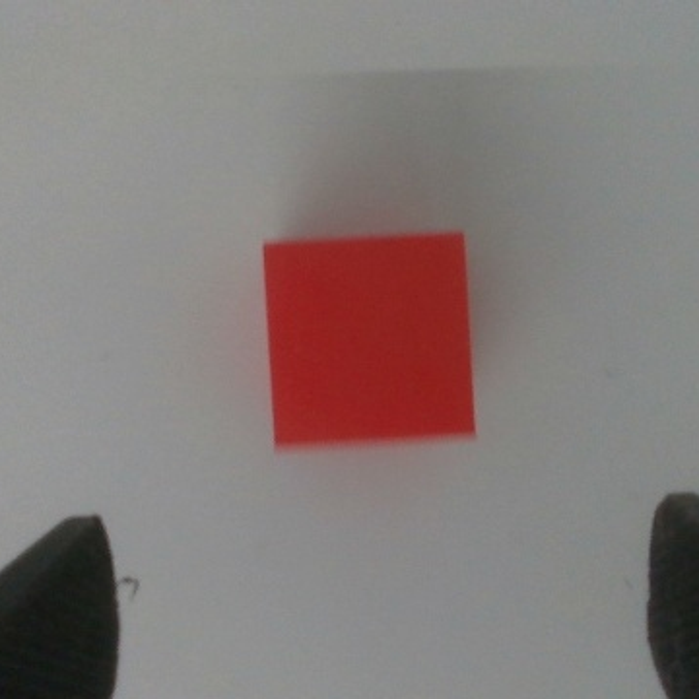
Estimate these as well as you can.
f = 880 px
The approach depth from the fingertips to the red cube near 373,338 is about 9.3 centimetres.
